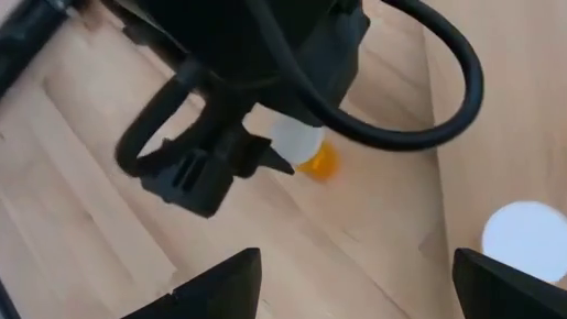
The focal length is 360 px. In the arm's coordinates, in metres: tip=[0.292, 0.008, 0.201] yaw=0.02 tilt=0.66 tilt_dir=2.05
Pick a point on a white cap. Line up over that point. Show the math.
White cap: pixel (530, 238)
Where the gripper would land: (419, 274)
Offset right in the image ≈ 0.066 m
Offset up in the image ≈ 0.016 m
Image right, in the arm's axes = (cos(yaw), sin(yaw)) = (cos(0.02), sin(0.02)) = (1.000, 0.020)
Image up, in the arm's axes = (-sin(yaw), cos(yaw)) = (-0.020, 1.000)
Move = offset right * image right + offset up * image up = 0.066 * (1.000, 0.020) + 0.016 * (-0.020, 1.000) = (0.066, 0.017) m
New position = tip + move = (0.292, 0.008) + (0.066, 0.017) = (0.358, 0.025) m
Distance to move = sqrt(0.066^2 + 0.017^2) = 0.068 m
Lined up to begin with (within 0.02 m)? 0.068 >= 0.02, so no
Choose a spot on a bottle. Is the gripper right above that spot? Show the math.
Bottle: pixel (302, 146)
Where the gripper would land: (419, 274)
Offset right in the image ≈ -0.077 m
Offset up in the image ≈ 0.097 m
Image right, in the arm's axes = (cos(yaw), sin(yaw)) = (cos(0.02), sin(0.02)) = (1.000, 0.020)
Image up, in the arm's axes = (-sin(yaw), cos(yaw)) = (-0.020, 1.000)
Move = offset right * image right + offset up * image up = -0.077 * (1.000, 0.020) + 0.097 * (-0.020, 1.000) = (-0.079, 0.095) m
New position = tip + move = (0.292, 0.008) + (-0.079, 0.095) = (0.213, 0.103) m
Distance to move = sqrt((-0.079)^2 + 0.095^2) = 0.124 m
Lined up (within 0.02 m)? 0.124 >= 0.02, so no
